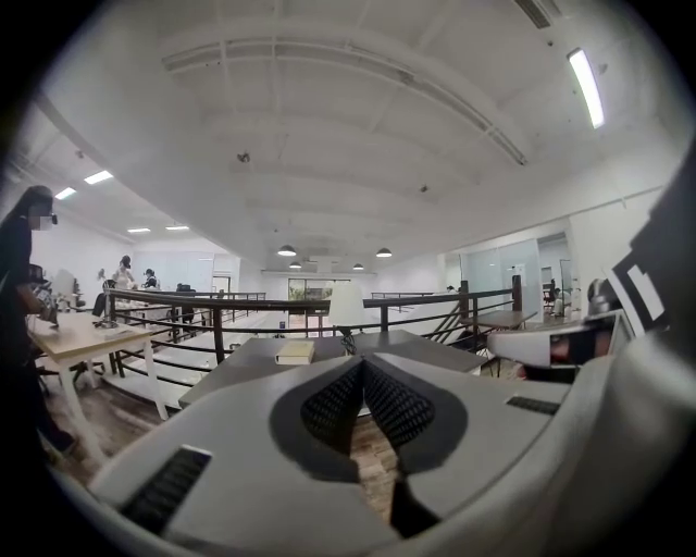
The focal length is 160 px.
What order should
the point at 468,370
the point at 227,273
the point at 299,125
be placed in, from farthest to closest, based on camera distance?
the point at 227,273 → the point at 299,125 → the point at 468,370

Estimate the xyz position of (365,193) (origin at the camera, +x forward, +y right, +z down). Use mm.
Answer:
(3648, 243, -1943)

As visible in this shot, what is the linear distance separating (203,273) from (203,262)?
34.6 cm

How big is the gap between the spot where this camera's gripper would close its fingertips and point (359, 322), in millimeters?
530

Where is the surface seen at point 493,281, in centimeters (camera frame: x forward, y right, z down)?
(428.9, 433.2, 20.0)

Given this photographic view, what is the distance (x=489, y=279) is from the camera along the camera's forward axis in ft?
14.427

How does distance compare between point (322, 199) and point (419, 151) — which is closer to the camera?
point (419, 151)

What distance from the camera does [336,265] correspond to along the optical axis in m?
6.189

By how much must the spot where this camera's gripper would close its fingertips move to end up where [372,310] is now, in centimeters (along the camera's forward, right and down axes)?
(603.4, 63.4, 130.9)

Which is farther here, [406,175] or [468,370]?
[406,175]

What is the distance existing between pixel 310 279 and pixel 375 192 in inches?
148.07

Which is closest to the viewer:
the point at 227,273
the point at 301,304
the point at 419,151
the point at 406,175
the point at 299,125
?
the point at 301,304

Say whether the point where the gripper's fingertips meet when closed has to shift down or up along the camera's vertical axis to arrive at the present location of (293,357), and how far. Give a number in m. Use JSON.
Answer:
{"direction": "down", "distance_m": 0.321}

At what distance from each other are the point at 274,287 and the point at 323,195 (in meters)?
3.580

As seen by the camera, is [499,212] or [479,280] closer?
[499,212]

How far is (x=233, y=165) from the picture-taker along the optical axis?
7.610 feet

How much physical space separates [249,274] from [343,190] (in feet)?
13.038

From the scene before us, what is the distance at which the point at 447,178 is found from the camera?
119.58 inches

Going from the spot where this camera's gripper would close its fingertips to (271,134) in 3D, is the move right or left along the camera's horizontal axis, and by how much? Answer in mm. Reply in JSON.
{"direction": "left", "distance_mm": 1313}

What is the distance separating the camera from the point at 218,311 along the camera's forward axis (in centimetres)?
103.5

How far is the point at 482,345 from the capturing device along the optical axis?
2.033 m

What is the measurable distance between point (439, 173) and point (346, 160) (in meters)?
1.947

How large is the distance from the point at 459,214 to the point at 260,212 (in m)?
5.127

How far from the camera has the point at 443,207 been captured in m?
4.025

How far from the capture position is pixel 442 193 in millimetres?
3594

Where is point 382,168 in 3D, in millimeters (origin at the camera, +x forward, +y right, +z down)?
(2890, 524, -2115)

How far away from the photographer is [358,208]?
4.243m
